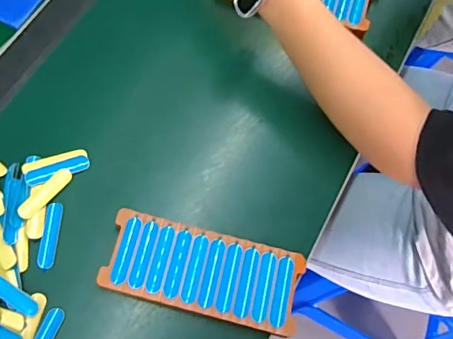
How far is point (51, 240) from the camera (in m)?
0.422
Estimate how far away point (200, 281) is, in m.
0.403
